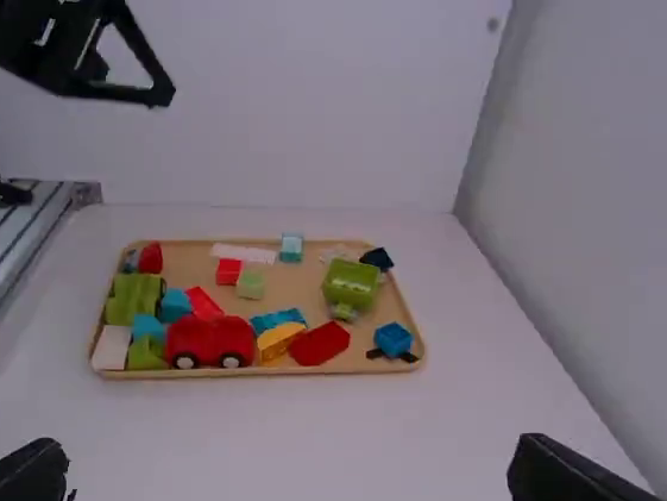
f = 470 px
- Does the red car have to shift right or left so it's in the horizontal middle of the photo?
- Right
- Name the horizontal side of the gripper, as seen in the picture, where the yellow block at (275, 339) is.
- Left
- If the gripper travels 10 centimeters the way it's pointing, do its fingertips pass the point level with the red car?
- Nope
